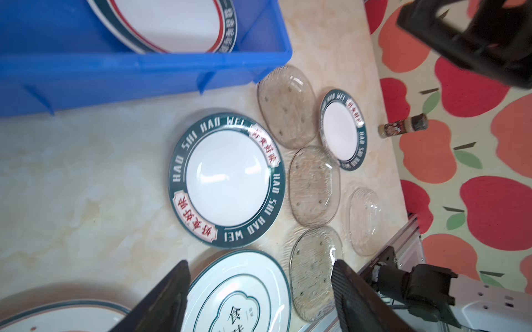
1. With sorted(objs, key=lambda o: -o.x), would the lettered plate near (156, 25) appear before or after a detection at the image's centre column?
[A] before
[B] after
B
2. Suppose the planner flips the frame vertically. Which side, right or left, holds the round white plate near (80, 315)?
[A] right
[B] left
B
